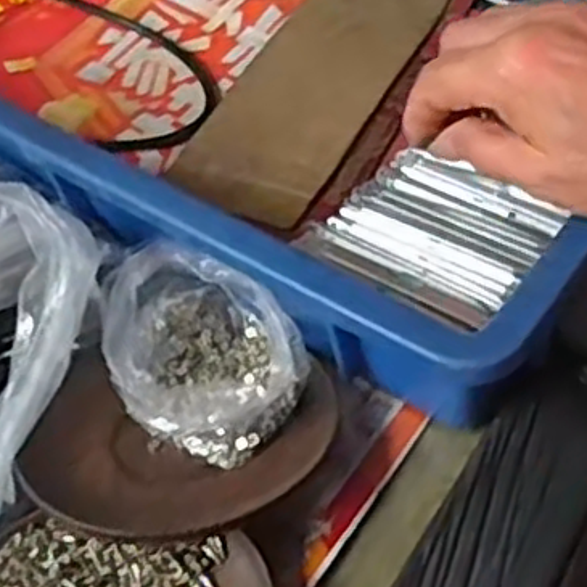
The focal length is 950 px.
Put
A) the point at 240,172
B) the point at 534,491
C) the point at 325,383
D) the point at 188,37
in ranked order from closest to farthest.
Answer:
the point at 534,491 < the point at 325,383 < the point at 240,172 < the point at 188,37

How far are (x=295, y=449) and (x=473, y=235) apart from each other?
0.381 ft

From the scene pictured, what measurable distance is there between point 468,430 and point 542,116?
0.131 m

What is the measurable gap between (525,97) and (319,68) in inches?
8.33

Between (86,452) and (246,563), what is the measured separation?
7.4 centimetres

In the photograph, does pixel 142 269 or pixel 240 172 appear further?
pixel 240 172

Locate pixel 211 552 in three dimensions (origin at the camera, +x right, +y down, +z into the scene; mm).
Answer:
(-28, 92, 346)

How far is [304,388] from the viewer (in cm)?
38.1

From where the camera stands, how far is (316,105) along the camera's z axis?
484 mm

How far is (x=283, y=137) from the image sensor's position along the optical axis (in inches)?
18.52

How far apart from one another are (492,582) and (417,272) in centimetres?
12.4

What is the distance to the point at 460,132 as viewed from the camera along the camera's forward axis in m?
0.354

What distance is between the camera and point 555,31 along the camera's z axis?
307 millimetres

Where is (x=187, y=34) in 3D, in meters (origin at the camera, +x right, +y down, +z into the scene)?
(-0.059, -0.148, 0.552)

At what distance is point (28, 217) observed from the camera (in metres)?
0.380

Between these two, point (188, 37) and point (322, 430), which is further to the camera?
point (188, 37)

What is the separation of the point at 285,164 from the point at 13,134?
0.401 feet

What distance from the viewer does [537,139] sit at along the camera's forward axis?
1.022 ft

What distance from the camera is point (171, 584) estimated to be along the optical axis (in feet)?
1.122

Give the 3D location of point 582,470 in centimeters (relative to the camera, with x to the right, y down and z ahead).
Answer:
(11.0, 6.7, 35.0)

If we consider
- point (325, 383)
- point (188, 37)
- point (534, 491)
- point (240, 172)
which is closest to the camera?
point (534, 491)

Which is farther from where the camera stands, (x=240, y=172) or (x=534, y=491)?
(x=240, y=172)

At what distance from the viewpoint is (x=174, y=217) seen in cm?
36.3
